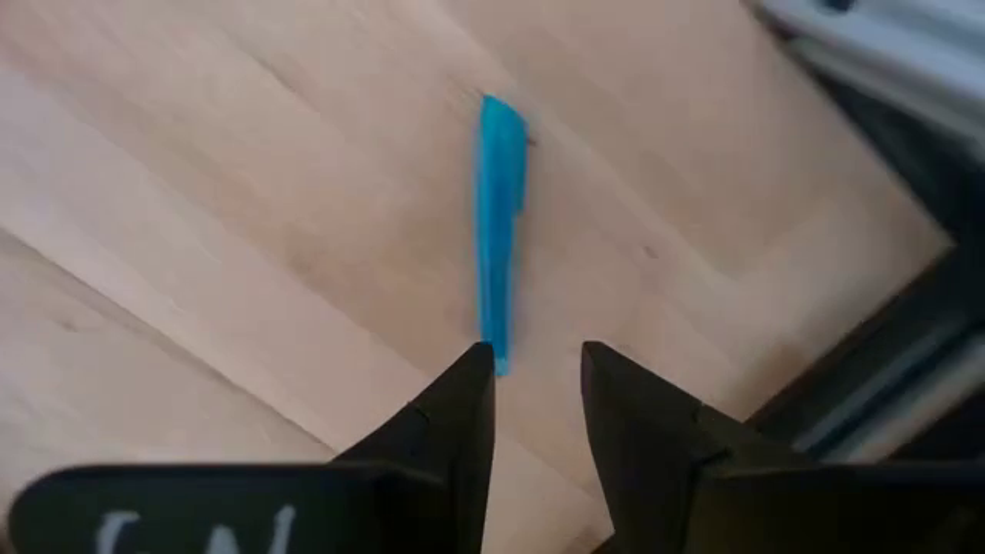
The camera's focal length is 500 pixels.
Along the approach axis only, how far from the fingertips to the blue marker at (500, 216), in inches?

approx. 2.2 in

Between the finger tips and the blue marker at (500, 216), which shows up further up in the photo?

the blue marker at (500, 216)

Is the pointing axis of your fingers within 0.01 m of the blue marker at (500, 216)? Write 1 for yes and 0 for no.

0

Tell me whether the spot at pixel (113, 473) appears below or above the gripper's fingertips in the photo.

below

